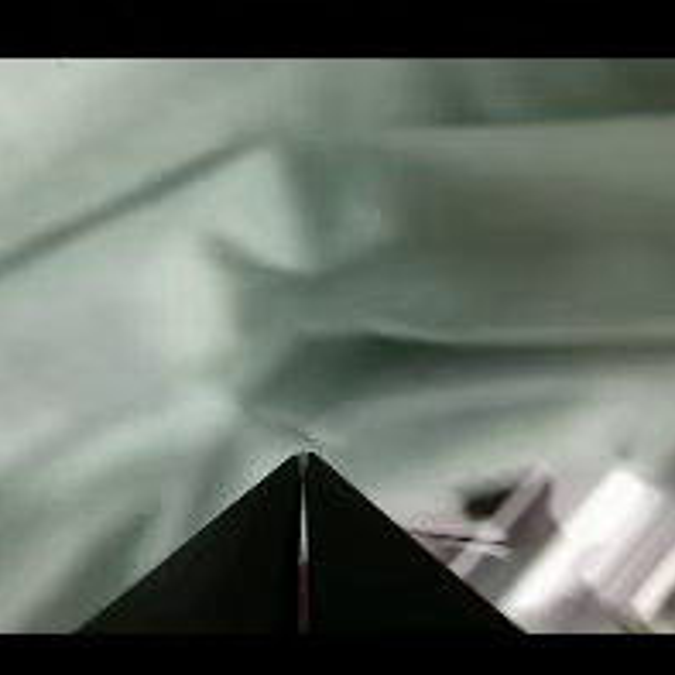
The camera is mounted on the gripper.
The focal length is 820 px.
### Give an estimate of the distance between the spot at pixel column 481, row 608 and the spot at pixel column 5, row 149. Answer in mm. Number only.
103

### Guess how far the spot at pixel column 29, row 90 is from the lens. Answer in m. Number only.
0.135

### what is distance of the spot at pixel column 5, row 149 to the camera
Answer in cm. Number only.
13.4

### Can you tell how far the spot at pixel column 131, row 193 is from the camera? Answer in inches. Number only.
6.1

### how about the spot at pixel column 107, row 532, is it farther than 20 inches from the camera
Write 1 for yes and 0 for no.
0

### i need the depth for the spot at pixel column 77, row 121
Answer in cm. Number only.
13.9

